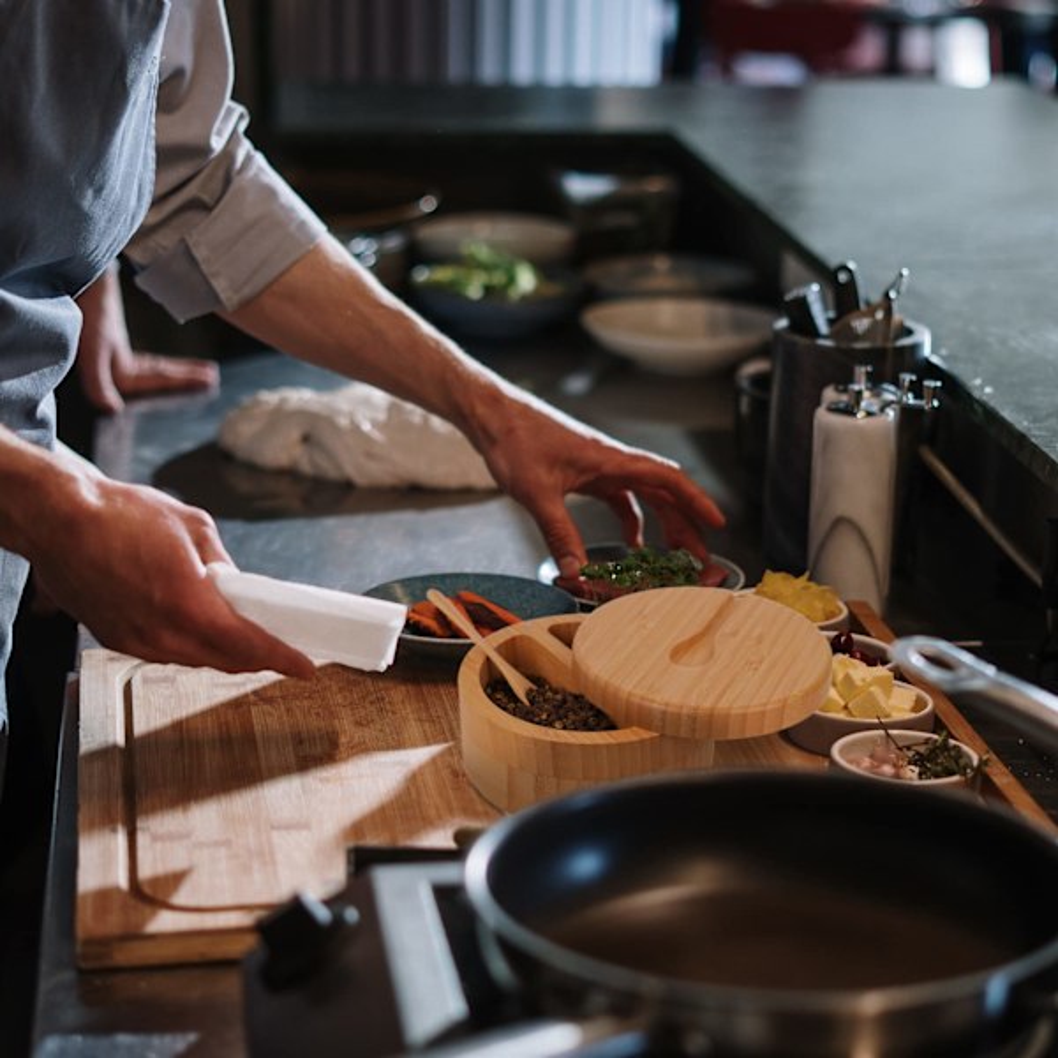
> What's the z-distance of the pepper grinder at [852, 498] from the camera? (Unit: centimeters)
203.5
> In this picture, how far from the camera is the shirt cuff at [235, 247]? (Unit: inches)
85.6
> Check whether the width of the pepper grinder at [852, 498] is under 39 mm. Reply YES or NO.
NO
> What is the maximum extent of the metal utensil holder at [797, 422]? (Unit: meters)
0.213
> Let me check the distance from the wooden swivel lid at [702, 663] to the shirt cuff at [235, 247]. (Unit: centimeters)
63.2
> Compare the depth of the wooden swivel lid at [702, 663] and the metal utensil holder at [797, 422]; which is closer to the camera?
wooden swivel lid
